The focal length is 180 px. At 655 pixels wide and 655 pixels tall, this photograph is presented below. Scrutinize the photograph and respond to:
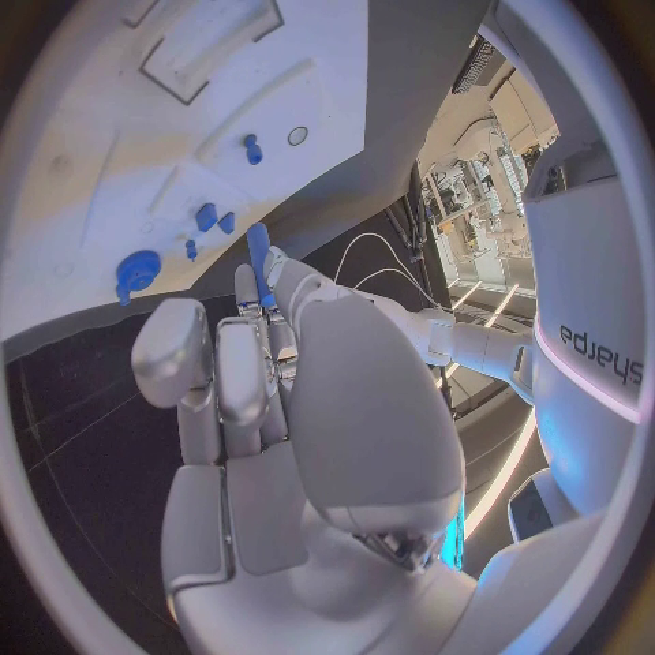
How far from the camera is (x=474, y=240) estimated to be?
2.545m

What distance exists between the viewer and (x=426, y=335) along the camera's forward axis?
0.388m

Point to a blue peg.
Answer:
(258, 264)

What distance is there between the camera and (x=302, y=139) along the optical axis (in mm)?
156

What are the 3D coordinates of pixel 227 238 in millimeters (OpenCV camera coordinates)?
(-153, -116, 266)

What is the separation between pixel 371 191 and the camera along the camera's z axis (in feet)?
1.310

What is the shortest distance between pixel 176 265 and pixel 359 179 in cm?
35.0

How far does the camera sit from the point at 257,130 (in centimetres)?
11.9

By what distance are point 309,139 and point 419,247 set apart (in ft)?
1.964

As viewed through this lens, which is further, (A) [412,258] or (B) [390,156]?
(A) [412,258]

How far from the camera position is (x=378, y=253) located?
2.098 ft

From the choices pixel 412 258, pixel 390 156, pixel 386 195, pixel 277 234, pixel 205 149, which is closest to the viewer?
pixel 205 149

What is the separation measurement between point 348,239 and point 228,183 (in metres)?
0.536

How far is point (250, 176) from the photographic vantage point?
169mm

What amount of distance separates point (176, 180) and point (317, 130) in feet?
0.475

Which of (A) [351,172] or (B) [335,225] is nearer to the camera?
(A) [351,172]

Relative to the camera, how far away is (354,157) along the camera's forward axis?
236 mm

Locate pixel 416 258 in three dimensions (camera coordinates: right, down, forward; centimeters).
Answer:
(36.6, -20.8, 62.8)
